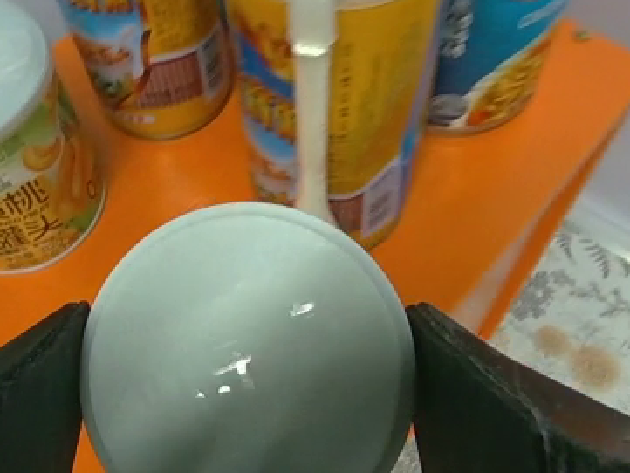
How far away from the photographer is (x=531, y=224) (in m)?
0.297

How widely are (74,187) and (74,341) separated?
0.155 meters

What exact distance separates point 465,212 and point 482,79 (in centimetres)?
5.4

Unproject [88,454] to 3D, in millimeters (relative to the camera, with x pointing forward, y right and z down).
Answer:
(239, -81, 78)

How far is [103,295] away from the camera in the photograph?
0.131m

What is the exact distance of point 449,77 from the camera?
0.276m

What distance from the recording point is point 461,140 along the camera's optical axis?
12.19 inches

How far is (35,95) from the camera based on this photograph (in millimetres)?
218

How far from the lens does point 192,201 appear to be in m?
0.294

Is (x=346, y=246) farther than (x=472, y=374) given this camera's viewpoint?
Yes

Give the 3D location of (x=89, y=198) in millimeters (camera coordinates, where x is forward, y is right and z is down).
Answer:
(279, -94, -16)

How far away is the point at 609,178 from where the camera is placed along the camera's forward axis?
65.8cm

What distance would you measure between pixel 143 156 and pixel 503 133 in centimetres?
16.2

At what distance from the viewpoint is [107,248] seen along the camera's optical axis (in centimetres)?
28.2

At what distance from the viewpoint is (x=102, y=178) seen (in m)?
0.294

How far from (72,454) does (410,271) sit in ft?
0.588

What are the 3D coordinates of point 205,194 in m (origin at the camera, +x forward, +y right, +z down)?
(0.296, -0.048, -0.018)

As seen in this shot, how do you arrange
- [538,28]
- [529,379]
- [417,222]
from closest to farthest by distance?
1. [529,379]
2. [538,28]
3. [417,222]

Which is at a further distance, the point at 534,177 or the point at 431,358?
the point at 534,177

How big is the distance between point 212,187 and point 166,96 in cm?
4.4

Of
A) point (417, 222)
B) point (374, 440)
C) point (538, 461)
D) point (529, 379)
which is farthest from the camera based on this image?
point (417, 222)

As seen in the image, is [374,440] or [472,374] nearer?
[472,374]

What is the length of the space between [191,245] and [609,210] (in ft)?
2.064
